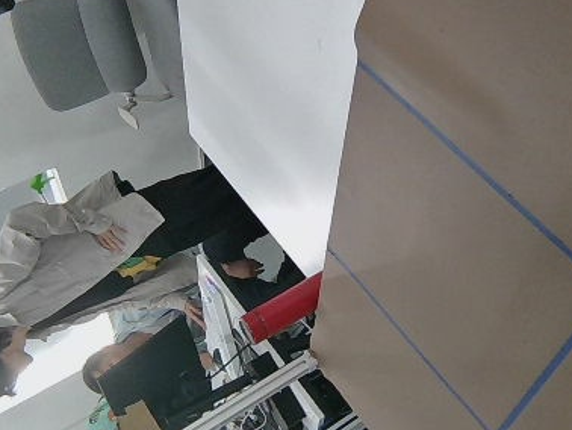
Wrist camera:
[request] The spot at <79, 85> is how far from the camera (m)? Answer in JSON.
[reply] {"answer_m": 2.869}
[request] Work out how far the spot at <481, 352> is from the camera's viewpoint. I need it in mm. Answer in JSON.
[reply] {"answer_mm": 917}
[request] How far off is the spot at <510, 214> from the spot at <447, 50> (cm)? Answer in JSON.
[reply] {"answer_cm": 18.7}
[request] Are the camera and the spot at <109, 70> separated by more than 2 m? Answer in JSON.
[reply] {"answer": true}
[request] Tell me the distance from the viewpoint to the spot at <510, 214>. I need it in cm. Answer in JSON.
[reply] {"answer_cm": 74.7}
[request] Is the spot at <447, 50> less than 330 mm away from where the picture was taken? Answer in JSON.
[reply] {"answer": false}
